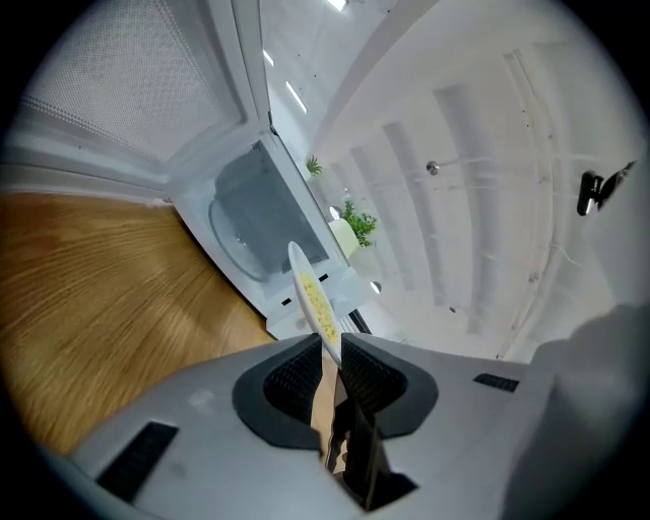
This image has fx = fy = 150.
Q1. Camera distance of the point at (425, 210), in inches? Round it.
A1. 114 inches

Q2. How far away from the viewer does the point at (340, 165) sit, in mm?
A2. 4030 millimeters

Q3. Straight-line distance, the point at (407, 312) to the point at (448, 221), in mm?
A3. 3558 millimeters

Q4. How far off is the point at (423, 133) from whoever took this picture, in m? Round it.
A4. 1.86 meters

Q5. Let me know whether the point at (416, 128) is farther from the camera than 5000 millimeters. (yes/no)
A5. No

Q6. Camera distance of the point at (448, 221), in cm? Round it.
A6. 249 centimeters

